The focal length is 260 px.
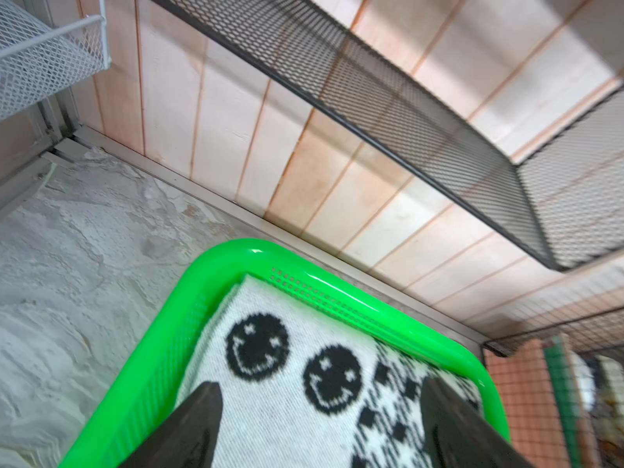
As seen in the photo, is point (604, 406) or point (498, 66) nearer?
point (498, 66)

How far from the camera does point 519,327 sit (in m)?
0.461

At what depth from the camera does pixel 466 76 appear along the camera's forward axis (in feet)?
0.750

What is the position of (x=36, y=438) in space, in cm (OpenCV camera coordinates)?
(-21.5, 15.0, 21.0)

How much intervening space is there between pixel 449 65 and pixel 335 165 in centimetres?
14.6

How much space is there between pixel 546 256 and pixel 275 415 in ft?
0.745

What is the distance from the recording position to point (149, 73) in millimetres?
301

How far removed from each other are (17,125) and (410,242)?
498mm

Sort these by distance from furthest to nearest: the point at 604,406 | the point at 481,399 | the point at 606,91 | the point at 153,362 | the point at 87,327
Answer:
the point at 604,406
the point at 481,399
the point at 87,327
the point at 606,91
the point at 153,362

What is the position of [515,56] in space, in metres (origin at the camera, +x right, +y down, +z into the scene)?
(0.167, -0.136, 0.211)

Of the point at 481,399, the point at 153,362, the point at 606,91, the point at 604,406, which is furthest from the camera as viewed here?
the point at 604,406

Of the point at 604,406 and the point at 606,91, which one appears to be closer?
the point at 606,91

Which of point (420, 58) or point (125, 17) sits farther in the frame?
point (125, 17)

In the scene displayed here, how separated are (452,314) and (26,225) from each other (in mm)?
606

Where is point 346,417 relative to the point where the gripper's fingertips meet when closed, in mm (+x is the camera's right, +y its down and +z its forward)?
(29, 108, 147)

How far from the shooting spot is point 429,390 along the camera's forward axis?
86 mm

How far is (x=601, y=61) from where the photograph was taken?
0.199 m

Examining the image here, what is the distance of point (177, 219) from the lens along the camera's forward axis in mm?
344

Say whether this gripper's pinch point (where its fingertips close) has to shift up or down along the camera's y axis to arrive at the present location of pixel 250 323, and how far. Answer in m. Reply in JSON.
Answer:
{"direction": "down", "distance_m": 0.026}

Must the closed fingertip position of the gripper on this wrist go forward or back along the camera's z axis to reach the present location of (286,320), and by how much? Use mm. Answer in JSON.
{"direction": "forward", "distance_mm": 161}

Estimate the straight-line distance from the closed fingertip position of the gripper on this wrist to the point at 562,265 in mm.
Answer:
169

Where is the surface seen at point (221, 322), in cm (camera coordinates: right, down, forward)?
(-8.2, 7.6, 24.2)

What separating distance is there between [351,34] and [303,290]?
0.226m

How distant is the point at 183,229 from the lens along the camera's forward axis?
0.341 meters

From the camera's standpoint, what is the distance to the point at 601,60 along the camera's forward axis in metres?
0.198

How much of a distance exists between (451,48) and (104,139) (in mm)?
430

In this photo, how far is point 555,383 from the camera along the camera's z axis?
0.333 metres
